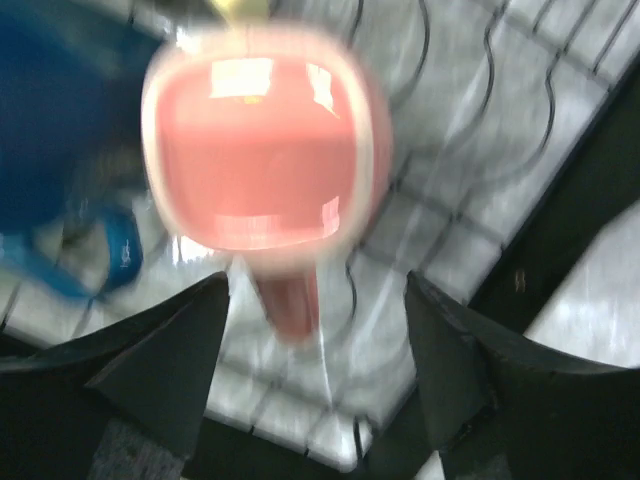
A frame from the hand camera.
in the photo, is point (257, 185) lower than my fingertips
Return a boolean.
false
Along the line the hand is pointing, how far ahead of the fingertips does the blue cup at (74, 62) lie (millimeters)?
12 millimeters
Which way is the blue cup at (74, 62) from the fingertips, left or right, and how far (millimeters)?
57 millimeters left
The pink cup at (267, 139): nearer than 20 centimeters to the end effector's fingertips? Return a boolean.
true
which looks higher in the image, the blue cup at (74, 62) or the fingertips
the blue cup at (74, 62)
